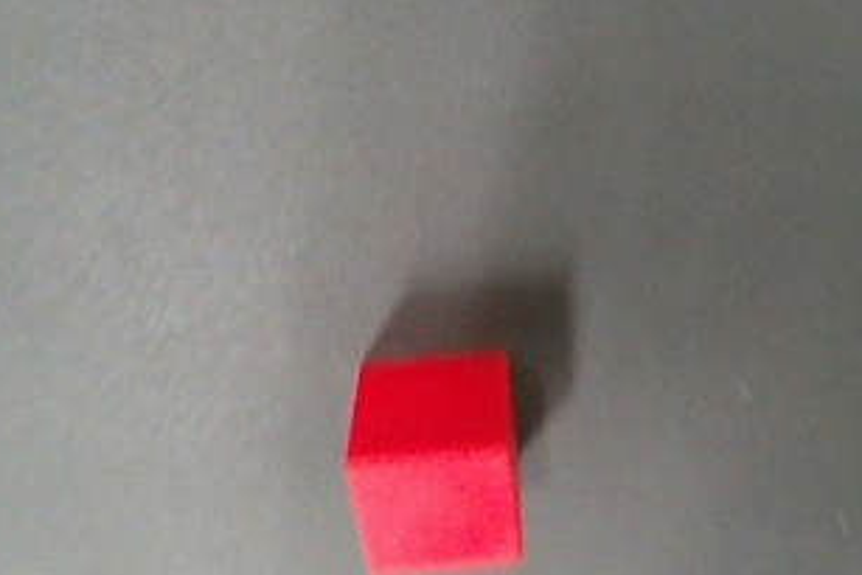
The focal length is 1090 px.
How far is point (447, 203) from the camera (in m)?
0.233
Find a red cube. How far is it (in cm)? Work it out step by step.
Pixel: (433, 438)
Edges: (424, 359), (440, 569)
Size in the image = √((440 − 424)² + (569 − 359)²) = 211 px
Physical size ≈ 4.8 cm
Distance from the camera = focal length × physical size ÷ size in the image = 1090 × 4.8 ÷ 211 = 24.8 cm
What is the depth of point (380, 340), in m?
0.252
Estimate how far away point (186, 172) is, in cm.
22.7
